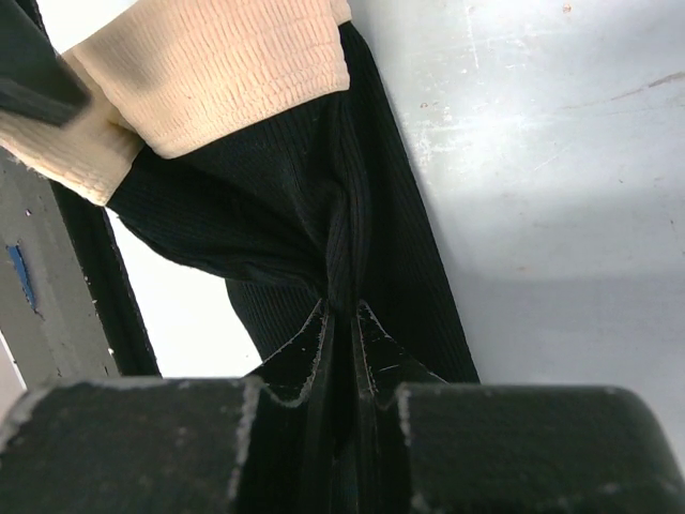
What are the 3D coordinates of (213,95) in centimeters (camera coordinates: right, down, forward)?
(-3.7, -4.5, 11.5)

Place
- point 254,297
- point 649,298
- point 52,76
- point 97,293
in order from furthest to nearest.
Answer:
point 97,293 > point 254,297 > point 649,298 > point 52,76

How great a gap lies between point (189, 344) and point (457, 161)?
158mm

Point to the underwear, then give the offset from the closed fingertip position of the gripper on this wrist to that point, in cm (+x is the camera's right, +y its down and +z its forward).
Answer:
(268, 205), offset (-2.4, -3.4, -1.7)

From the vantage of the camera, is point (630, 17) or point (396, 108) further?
point (396, 108)

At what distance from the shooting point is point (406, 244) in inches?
5.21

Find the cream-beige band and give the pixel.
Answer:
(224, 64)

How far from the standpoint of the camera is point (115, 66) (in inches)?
4.35

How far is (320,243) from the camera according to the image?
0.427ft

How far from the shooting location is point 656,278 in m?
0.111

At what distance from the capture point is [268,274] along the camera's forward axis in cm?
13.7

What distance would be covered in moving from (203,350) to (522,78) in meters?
0.178

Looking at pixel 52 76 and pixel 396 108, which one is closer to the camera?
pixel 52 76

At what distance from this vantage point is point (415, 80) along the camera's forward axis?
12.1 centimetres

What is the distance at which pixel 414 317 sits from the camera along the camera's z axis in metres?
0.138

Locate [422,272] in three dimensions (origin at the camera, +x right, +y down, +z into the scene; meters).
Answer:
(0.024, 0.004, 0.133)

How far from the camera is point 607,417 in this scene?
0.106 feet

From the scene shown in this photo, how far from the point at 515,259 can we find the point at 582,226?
20mm

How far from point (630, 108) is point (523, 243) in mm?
43
